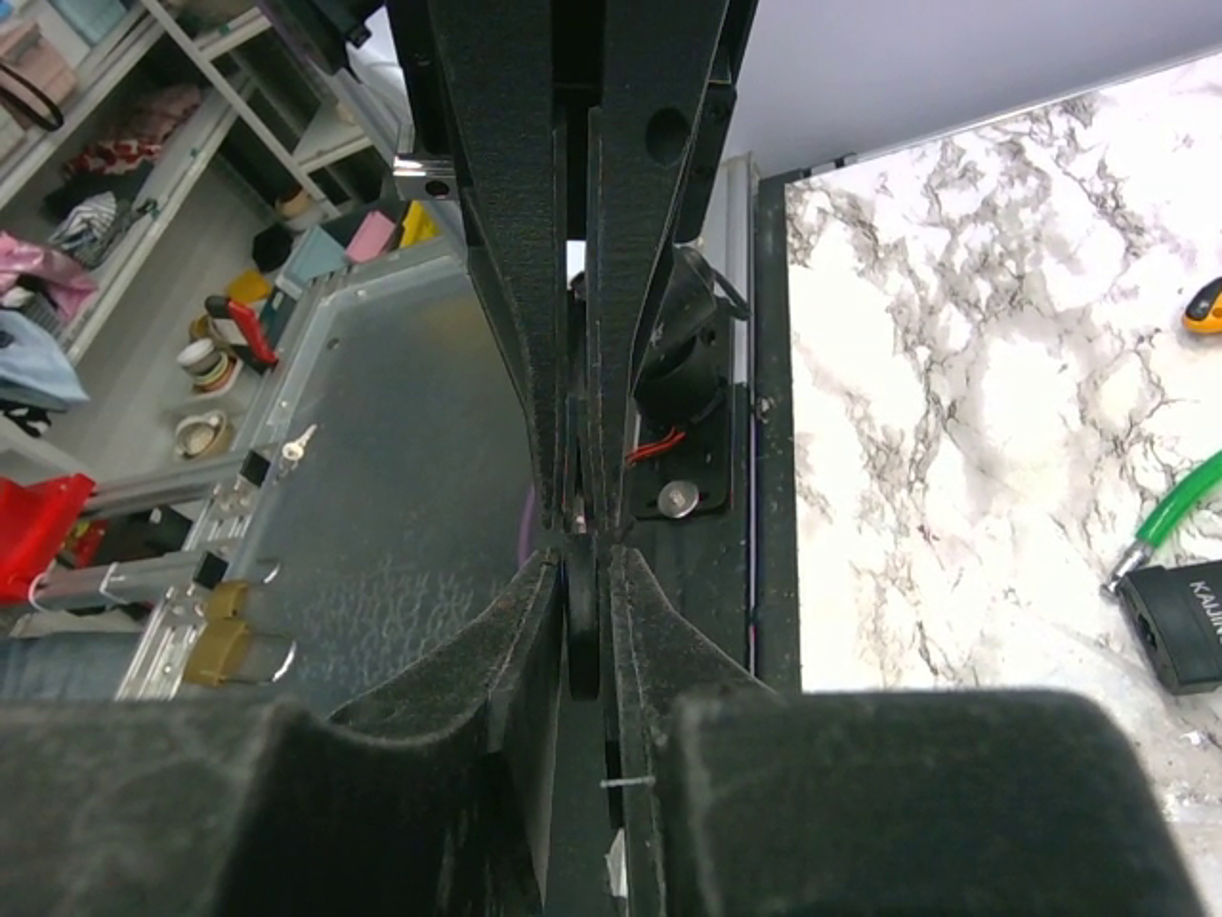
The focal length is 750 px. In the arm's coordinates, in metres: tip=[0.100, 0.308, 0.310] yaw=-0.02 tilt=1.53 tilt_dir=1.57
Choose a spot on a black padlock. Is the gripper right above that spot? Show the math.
Black padlock: at (1173, 606)
Going straight down, the gripper lands at: (848, 842)
Offset right in the picture ≈ 0.167 m
Offset up in the picture ≈ 0.078 m
Picture right, in the arm's axes = (cos(yaw), sin(yaw)) = (cos(-0.02), sin(-0.02)) = (1.000, -0.020)
Picture up, in the arm's axes = (-sin(yaw), cos(yaw)) = (0.020, 1.000)
Move = offset right * picture right + offset up * picture up = 0.167 * (1.000, -0.020) + 0.078 * (0.020, 1.000) = (0.169, 0.075) m
Goal = tip + move = (0.100, 0.308) + (0.169, 0.075) = (0.269, 0.383) m
Length of the move = sqrt(0.169^2 + 0.075^2) = 0.185 m
Lined up (within 0.02 m)? 0.185 >= 0.02, so no
